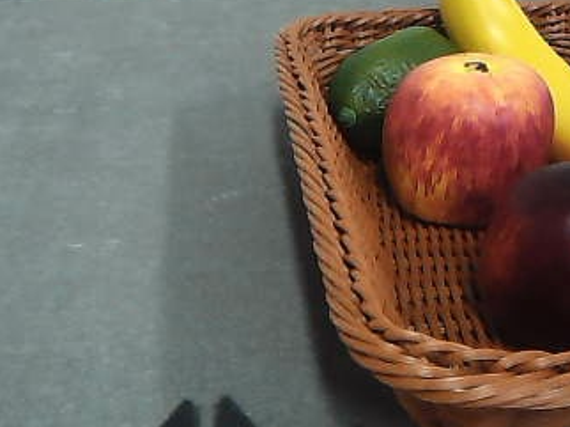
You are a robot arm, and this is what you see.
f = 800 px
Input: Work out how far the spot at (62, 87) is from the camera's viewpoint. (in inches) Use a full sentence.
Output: The camera is separated from the spot at (62, 87) by 20.7 in.
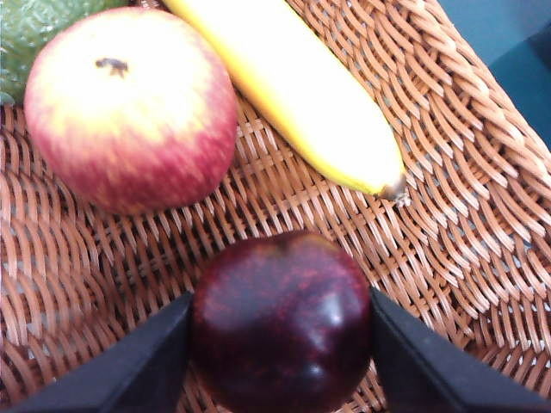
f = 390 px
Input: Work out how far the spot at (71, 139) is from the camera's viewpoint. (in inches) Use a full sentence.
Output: The camera is separated from the spot at (71, 139) by 4.6 in.
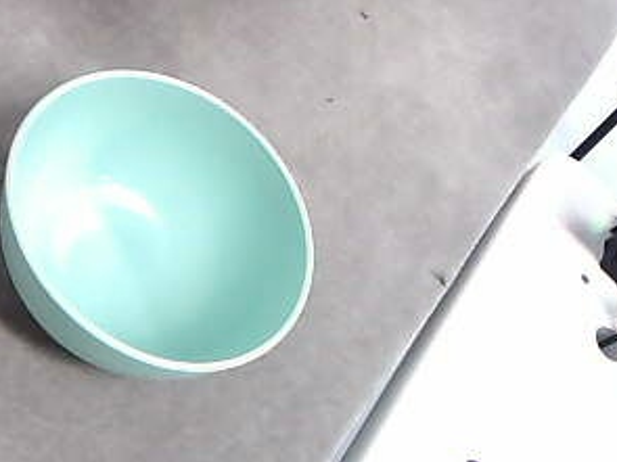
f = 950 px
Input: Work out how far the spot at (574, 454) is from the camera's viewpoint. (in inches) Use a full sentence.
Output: The camera is separated from the spot at (574, 454) by 18.8 in.
